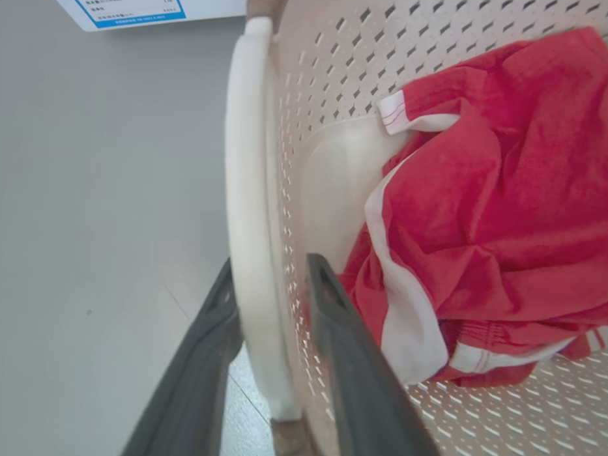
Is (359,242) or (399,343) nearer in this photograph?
(399,343)

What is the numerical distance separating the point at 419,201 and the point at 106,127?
0.800ft

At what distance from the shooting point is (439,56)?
0.20m

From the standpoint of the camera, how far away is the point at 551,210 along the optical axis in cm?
18.5

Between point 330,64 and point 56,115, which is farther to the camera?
point 56,115

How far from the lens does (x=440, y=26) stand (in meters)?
0.18

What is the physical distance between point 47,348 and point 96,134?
6.77 inches

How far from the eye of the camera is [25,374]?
8.66 inches

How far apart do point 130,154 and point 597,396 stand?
351mm

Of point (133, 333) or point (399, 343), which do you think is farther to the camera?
point (133, 333)

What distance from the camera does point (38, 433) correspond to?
213mm

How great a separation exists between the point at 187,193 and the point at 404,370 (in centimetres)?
19.4

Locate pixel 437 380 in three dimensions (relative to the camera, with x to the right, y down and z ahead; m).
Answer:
(0.082, 0.094, 0.197)

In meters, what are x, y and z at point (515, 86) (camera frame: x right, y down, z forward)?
(0.130, -0.087, 0.203)

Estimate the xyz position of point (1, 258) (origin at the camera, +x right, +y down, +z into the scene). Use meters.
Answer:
(-0.235, 0.023, 0.226)

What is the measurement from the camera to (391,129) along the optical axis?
0.24m

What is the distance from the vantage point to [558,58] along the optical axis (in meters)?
0.18

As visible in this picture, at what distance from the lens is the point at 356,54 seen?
19.0 cm

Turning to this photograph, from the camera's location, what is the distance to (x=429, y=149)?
0.655ft

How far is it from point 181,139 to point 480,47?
21.5 cm

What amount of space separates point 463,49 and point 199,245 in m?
0.22
